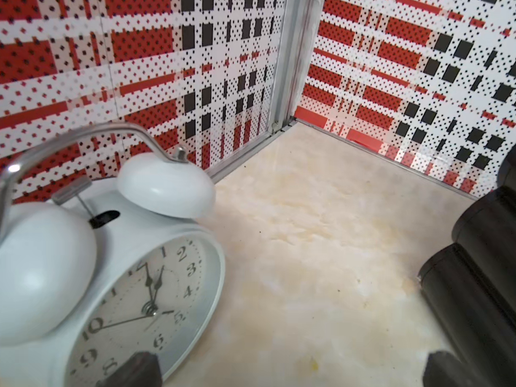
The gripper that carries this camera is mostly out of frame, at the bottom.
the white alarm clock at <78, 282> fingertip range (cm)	8
